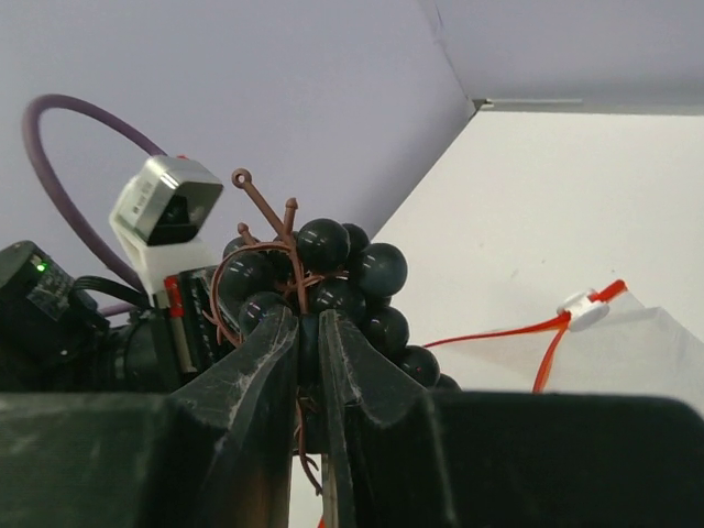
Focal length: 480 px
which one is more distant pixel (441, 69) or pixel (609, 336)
pixel (441, 69)
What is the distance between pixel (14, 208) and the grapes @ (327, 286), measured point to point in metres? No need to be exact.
0.56 meters
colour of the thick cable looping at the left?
dull purple
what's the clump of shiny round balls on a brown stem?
a bunch of fake-looking grapes
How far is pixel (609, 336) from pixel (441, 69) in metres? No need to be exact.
0.54 meters
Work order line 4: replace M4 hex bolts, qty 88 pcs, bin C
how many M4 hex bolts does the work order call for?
It calls for 88 pcs.
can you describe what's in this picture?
Dark gripper fingers are holding a bunch of dark grapes over a white surface, with camera-like hardware on the left and a clear bag with an orange drawstring on the right.
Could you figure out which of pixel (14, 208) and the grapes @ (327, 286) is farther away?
pixel (14, 208)
